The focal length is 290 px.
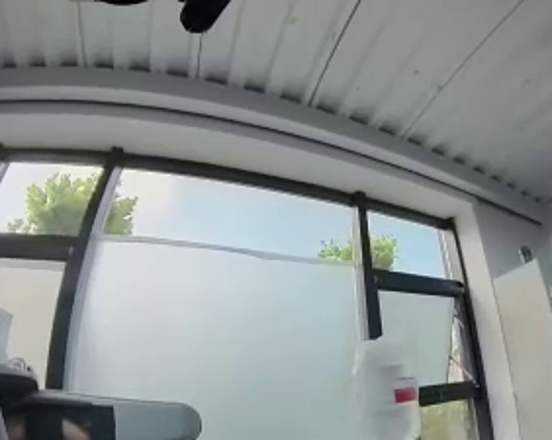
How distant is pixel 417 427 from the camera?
843mm

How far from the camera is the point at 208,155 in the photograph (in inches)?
81.34

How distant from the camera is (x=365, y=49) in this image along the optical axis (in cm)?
163.1

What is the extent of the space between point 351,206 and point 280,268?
748 millimetres

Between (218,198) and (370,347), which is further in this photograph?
(218,198)

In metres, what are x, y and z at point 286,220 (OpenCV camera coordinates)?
(0.070, -0.002, 2.062)

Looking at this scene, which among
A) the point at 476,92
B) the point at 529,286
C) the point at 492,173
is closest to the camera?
the point at 529,286

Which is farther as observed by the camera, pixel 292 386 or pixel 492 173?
pixel 492 173

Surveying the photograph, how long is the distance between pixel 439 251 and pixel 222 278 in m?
1.741

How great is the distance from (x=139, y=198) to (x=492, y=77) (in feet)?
7.534

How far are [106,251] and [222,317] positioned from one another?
779 mm

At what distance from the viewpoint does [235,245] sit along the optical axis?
188.7 cm

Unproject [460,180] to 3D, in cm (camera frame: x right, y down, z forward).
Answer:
(140.1, -38.4, 206.9)

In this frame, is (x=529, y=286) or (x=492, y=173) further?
(x=492, y=173)

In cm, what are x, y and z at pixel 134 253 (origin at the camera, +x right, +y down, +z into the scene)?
(-82.0, 15.7, 175.5)

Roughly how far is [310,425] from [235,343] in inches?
24.01

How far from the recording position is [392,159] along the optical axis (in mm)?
2036

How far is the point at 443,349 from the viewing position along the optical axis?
1.740 metres

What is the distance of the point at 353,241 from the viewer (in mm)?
2033

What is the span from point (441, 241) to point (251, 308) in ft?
5.570

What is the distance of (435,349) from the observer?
1728 millimetres

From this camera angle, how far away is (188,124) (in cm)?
189.2

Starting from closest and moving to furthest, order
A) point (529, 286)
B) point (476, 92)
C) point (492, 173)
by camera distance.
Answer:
point (529, 286)
point (476, 92)
point (492, 173)
